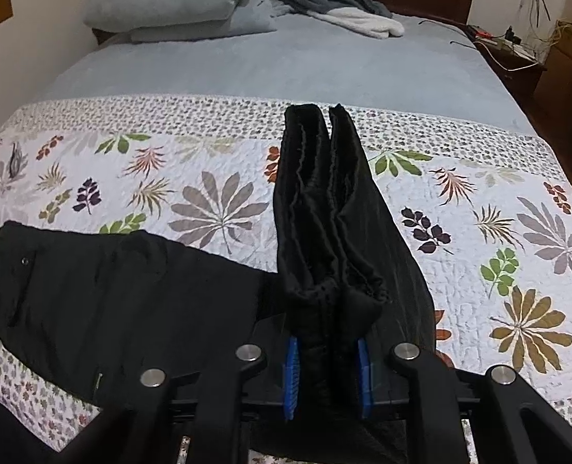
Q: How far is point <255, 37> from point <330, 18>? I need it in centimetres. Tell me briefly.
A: The distance of point <255, 37> from point <330, 18> is about 35.7 cm.
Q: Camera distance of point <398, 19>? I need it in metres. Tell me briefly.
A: The camera sees point <398, 19> at a depth of 1.266 m.
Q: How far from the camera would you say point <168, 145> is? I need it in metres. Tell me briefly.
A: Seen from the camera, point <168, 145> lies at a depth of 0.634 m.
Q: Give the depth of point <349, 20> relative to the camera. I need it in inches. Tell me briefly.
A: The camera sees point <349, 20> at a depth of 42.2 in.
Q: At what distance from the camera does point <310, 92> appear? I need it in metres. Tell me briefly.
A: Relative to the camera, point <310, 92> sits at a depth of 0.747 m.
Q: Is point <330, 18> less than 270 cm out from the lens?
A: Yes
